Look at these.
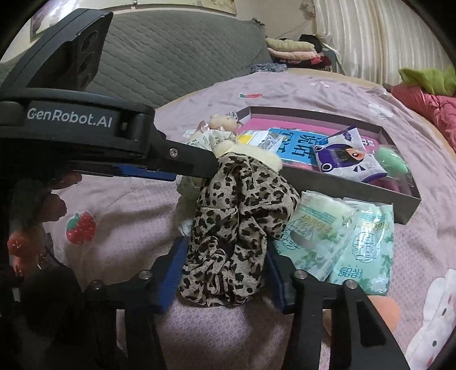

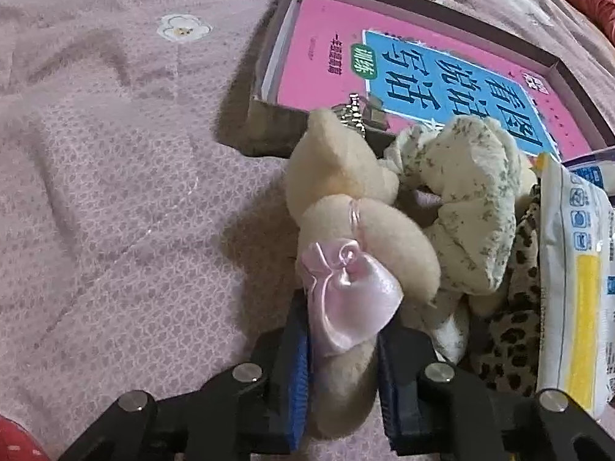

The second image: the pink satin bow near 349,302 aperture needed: 0.025 m.
